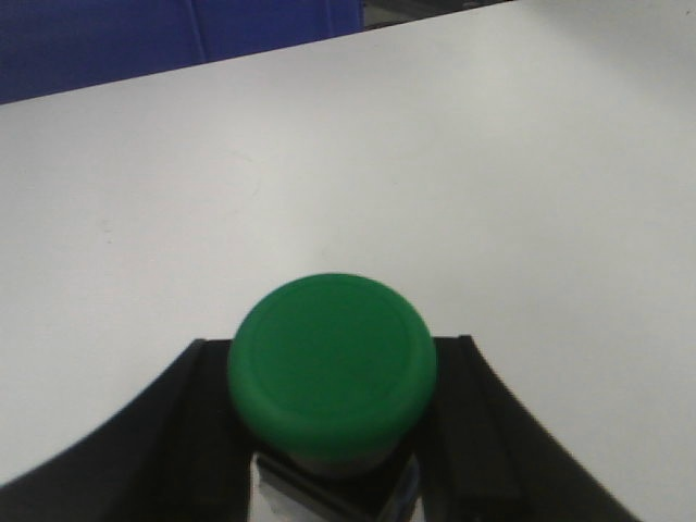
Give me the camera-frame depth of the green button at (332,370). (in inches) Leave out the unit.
3.6

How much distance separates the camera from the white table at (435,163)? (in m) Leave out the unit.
0.261

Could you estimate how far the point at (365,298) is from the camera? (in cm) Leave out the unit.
10.3

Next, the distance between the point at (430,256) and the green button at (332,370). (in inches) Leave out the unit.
5.2

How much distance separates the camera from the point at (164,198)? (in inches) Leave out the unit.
10.0

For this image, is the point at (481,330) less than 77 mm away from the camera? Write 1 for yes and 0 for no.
0

